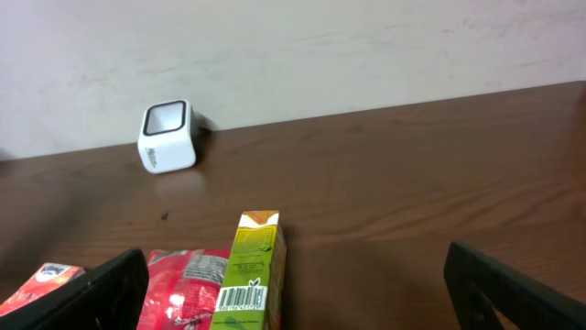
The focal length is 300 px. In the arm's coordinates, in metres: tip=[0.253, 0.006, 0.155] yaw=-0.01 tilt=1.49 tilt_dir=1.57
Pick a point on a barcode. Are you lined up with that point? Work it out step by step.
Barcode: pixel (241, 298)
Where the gripper would land, going straight down: below the picture
Offset right in the picture ≈ -0.055 m
Offset up in the picture ≈ 0.073 m
Picture right, in the arm's axes = (cos(yaw), sin(yaw)) = (cos(-0.01), sin(-0.01)) = (1.000, -0.010)
Picture up, in the arm's axes = (-sin(yaw), cos(yaw)) = (0.010, 1.000)
Move = offset right × picture right + offset up × picture up = -0.055 × (1.000, -0.010) + 0.073 × (0.010, 1.000) = (-0.054, 0.074) m
Target = tip + move = (0.253, 0.006) + (-0.054, 0.074) = (0.199, 0.080) m
Distance to move = √((-0.054)² + 0.074²) = 0.092 m
Lined up (within 0.02 m)? 0.092 ≥ 0.02, so no
